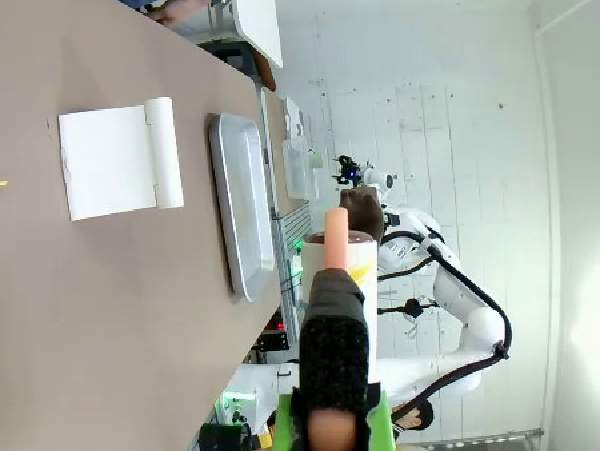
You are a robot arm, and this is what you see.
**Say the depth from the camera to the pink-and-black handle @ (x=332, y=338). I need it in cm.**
11.2 centimeters

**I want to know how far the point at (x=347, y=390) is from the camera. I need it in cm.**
11.1 centimeters

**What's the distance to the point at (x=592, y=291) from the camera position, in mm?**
2895 millimeters

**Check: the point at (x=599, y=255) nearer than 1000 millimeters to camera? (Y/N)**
N

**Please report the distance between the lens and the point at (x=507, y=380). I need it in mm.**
3786 millimeters

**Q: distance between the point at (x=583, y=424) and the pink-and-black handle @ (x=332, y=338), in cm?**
373.6 centimeters

